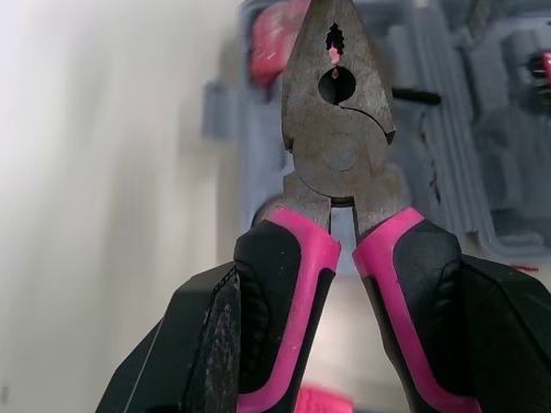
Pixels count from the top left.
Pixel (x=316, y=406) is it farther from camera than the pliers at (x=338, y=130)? yes
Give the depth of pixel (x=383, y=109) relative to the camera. 10.2 cm
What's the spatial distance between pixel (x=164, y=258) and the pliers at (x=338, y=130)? 16.7 cm
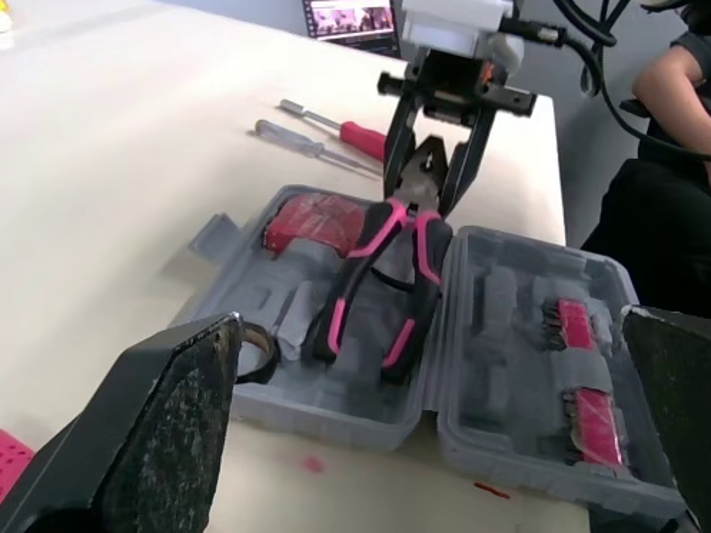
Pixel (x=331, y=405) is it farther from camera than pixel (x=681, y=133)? no
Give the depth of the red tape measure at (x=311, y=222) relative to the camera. 35.6 cm
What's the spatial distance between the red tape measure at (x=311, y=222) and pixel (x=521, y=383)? 16.0 cm
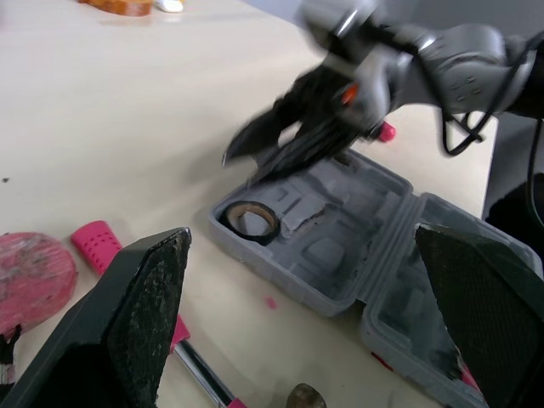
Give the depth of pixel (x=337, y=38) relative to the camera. 18.0 cm
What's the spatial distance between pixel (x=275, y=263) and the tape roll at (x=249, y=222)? 4.0 cm
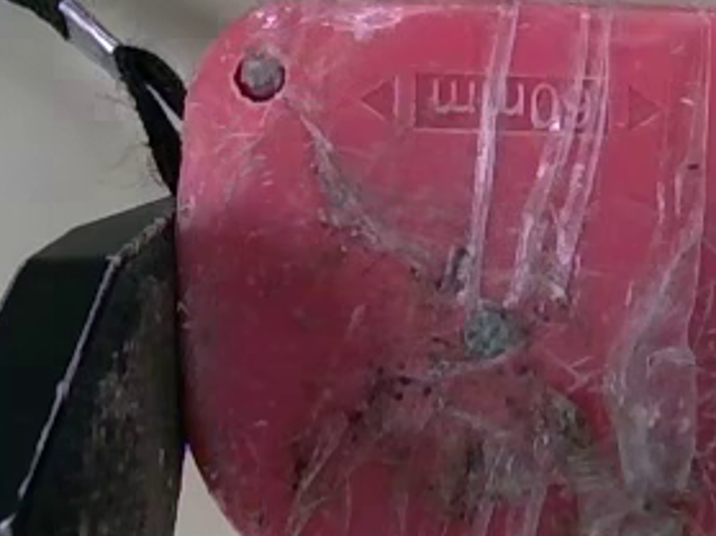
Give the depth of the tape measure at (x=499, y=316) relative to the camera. 8.8 cm
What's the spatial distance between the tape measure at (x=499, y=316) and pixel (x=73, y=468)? 3.9 cm
